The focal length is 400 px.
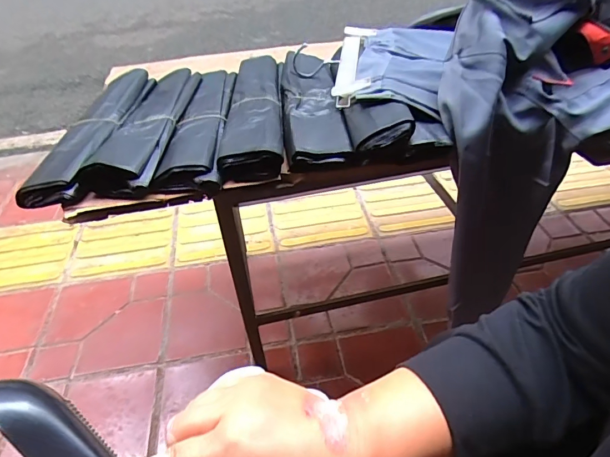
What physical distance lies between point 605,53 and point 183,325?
1.018 metres

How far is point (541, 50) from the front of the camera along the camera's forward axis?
1.786 feet

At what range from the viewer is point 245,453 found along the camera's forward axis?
0.230m

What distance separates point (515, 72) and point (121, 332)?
3.292ft

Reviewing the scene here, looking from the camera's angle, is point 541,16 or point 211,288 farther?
point 211,288

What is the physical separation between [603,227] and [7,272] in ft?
6.079

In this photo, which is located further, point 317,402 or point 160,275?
point 160,275

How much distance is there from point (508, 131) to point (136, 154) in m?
0.495

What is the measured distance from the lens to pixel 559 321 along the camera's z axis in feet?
0.998

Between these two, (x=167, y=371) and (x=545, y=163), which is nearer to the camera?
(x=545, y=163)

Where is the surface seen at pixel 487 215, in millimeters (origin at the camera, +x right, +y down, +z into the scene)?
(283, -20, 620)

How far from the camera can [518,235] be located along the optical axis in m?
0.641

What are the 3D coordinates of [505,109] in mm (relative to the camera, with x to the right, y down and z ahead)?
(274, -163, 546)

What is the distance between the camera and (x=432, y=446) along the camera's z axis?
0.270 metres

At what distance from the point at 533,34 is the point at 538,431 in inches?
19.47

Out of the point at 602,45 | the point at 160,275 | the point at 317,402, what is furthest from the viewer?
the point at 160,275

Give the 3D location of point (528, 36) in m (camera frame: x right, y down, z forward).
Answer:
(0.299, -0.256, 0.534)

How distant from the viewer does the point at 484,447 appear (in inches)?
11.19

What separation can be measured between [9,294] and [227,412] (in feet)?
3.817

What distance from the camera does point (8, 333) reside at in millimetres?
1027

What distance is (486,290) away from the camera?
0.691 metres

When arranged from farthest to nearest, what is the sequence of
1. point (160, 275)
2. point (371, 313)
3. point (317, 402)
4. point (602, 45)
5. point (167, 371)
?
point (160, 275)
point (371, 313)
point (167, 371)
point (602, 45)
point (317, 402)

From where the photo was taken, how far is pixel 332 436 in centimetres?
25.7
